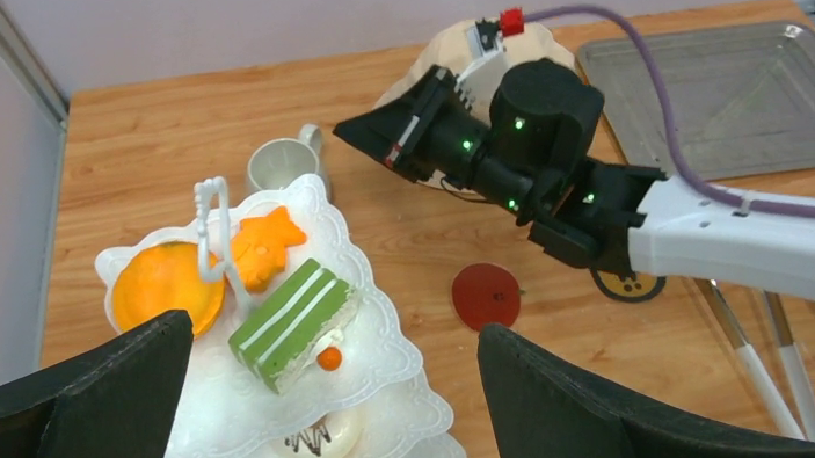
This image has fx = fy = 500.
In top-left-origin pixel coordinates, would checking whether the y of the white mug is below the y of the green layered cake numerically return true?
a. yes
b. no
a.
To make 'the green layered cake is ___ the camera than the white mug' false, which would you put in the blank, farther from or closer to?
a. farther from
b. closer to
a.
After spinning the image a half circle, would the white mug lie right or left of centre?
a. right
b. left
a.
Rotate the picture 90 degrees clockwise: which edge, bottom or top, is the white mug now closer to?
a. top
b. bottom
a.
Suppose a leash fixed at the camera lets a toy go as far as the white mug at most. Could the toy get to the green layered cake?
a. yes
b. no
a.
